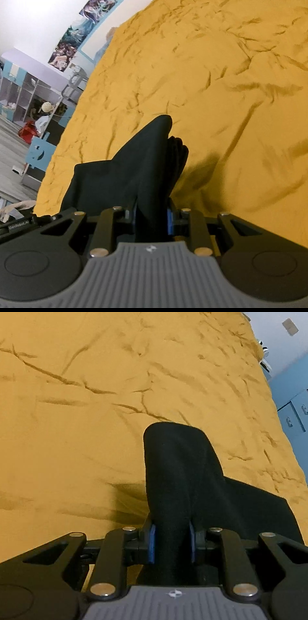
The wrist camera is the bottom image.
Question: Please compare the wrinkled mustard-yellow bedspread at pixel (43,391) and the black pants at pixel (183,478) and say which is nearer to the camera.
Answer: black pants

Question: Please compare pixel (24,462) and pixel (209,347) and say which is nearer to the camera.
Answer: pixel (24,462)

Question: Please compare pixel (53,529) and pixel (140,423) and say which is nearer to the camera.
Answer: pixel (53,529)

